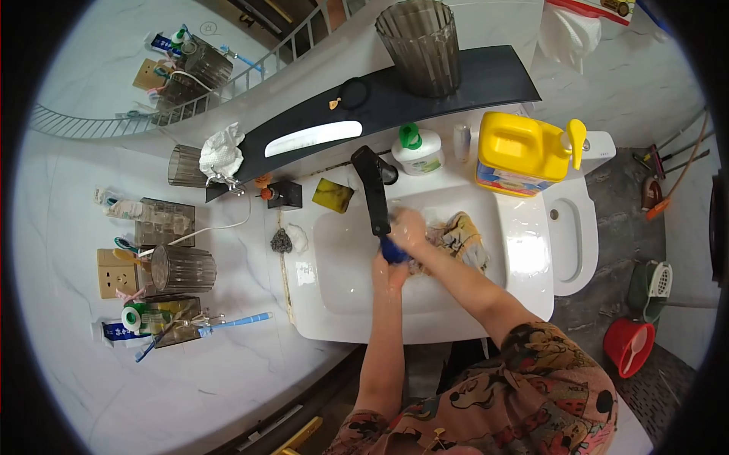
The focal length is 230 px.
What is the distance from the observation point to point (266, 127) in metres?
0.34

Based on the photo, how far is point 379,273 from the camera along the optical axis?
1.589 feet

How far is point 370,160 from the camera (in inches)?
15.76

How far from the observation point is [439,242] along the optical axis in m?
0.58

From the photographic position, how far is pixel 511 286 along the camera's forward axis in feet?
1.43

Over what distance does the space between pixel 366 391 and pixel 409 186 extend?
17.92 inches

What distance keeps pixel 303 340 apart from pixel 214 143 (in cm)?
62.7

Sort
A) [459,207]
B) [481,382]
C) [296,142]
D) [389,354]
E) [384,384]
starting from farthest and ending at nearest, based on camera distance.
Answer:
[459,207]
[389,354]
[384,384]
[296,142]
[481,382]

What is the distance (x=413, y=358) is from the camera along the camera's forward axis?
1.19 meters

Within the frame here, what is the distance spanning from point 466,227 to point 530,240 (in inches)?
6.53

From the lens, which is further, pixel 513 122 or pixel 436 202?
pixel 436 202

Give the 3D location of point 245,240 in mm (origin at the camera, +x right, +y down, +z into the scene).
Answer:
(-322, 34, 539)

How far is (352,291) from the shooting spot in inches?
24.18

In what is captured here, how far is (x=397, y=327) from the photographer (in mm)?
442

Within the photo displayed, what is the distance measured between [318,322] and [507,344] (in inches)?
20.03

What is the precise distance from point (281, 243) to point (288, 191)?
0.482 ft

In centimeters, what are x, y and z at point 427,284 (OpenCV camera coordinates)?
(14.9, 14.9, 59.4)

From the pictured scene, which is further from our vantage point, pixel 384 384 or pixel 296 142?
pixel 384 384

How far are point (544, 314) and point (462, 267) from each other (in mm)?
258

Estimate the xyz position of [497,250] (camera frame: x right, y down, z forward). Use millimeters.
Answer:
(289, 53, 476)

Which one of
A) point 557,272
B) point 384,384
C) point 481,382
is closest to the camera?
point 481,382

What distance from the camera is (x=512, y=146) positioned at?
258 mm
